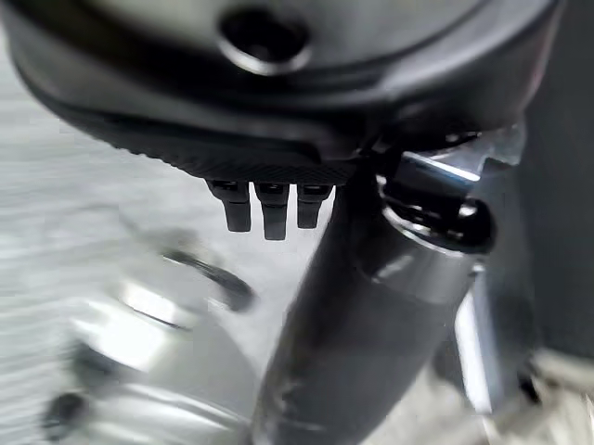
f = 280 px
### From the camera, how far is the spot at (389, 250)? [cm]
6.4cm.

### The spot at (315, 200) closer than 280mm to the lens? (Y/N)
Y.

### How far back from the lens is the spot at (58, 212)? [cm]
52.7cm.

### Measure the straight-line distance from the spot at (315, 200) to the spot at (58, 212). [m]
0.617m.

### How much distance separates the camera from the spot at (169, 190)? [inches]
23.4in.

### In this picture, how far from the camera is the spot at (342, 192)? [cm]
7.9cm.

